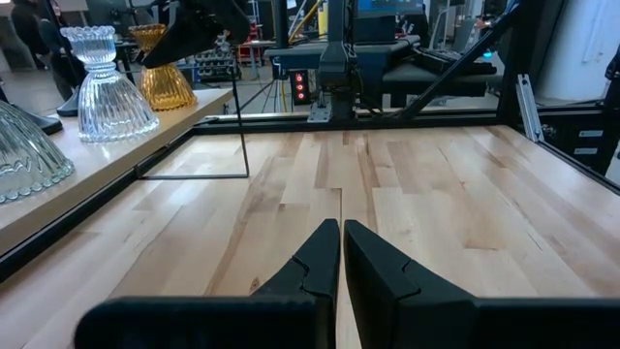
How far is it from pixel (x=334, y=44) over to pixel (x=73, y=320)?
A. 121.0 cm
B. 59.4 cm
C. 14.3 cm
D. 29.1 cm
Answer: B
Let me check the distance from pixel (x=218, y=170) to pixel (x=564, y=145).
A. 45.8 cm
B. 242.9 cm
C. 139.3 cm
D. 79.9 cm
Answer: D
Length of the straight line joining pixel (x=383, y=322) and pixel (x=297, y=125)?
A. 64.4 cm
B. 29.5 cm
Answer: A
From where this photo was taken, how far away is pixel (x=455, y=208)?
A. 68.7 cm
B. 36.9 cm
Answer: B
